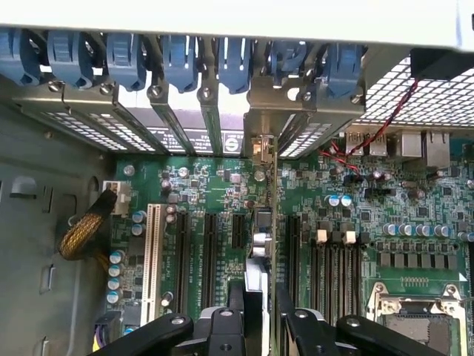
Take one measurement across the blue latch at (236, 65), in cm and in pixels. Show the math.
Real size ≈ 1.1 cm
Opposite edges: (218, 65), (249, 66)
Size in the image = √((249 - 218)² + (66 - 65)²) = 31 px
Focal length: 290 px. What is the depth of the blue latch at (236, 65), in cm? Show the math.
Distance = focal length × real size / size in the image = 290 × 1.1 / 31 = 10.3 cm
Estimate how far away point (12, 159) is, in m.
0.128
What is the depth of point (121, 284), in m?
0.211
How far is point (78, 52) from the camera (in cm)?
10.2
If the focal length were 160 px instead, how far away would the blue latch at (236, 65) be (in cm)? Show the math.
Distance = focal length × real size / size in the image = 160 × 1.1 / 31 = 5.7 cm
